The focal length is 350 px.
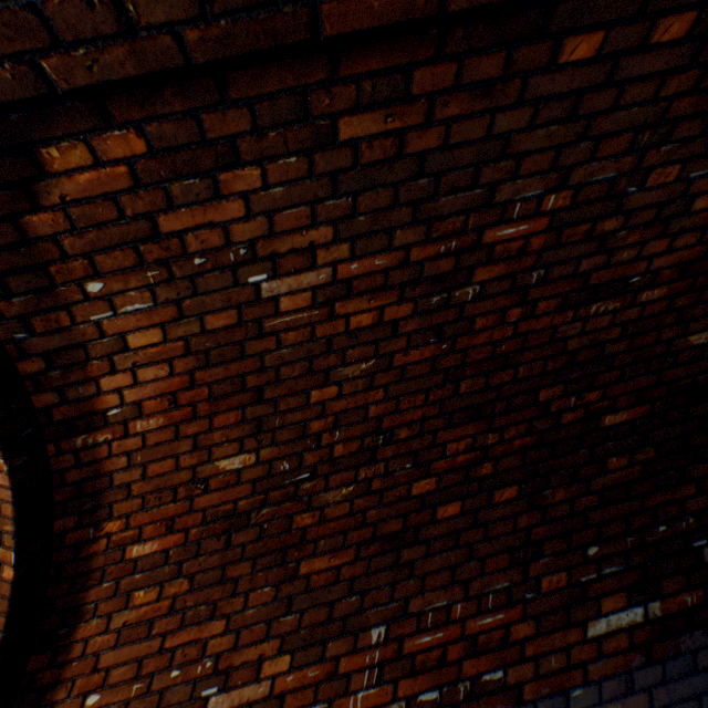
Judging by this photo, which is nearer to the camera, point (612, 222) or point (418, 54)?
point (418, 54)

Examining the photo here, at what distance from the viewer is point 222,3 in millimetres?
853

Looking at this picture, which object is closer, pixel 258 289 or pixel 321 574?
pixel 258 289

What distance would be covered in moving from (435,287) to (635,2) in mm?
1131

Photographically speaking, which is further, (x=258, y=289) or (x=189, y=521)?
(x=189, y=521)

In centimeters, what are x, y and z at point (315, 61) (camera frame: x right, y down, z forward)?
(-12, -89, 108)

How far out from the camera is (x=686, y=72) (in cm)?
136

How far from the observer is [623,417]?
211 cm

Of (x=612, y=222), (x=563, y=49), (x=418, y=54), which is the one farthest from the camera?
(x=612, y=222)

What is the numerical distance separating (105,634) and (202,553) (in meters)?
0.65

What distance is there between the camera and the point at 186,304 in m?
1.56

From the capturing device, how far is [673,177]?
166 cm

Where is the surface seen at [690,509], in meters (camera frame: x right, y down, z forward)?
(1.95, 0.90, 2.05)

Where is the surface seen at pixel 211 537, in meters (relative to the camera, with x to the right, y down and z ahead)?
(-0.79, 1.02, 1.98)

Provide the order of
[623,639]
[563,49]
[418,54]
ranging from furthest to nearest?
[623,639] > [563,49] > [418,54]

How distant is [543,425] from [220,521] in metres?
1.93

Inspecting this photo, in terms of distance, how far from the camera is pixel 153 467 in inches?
74.4

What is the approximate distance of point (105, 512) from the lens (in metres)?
1.92

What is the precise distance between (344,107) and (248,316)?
3.03ft

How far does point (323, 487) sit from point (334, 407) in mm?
474

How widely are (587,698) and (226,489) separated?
7.01 ft

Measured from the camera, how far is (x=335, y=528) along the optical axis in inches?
79.2

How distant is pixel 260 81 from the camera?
109cm
